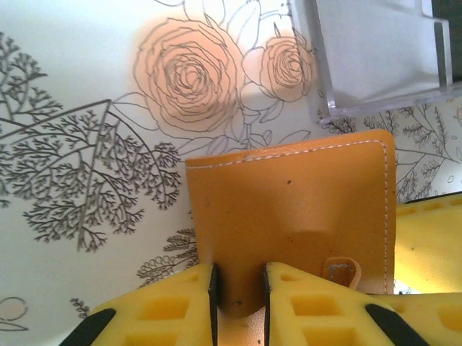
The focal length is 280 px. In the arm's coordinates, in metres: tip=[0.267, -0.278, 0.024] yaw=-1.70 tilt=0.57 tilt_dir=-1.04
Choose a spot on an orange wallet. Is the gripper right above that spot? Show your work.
Orange wallet: pixel (307, 205)
Spot straight below the gripper: (238, 276)
Offset right in the image ≈ 0.019 m
Offset up in the image ≈ 0.024 m
Image right, in the arm's axes = (cos(yaw), sin(yaw)) = (cos(-1.70), sin(-1.70)) = (-0.129, -0.992)
Image up, in the arm's axes = (-sin(yaw), cos(yaw)) = (0.992, -0.129)
Move = offset right × image right + offset up × image up = 0.019 × (-0.129, -0.992) + 0.024 × (0.992, -0.129) = (0.021, -0.022) m
Target = tip + move = (0.267, -0.278) + (0.021, -0.022) = (0.288, -0.300) m
Length of the move = √(0.021² + (-0.022)²) = 0.030 m
Lined up (within 0.02 m)? 0.030 ≥ 0.02, so no
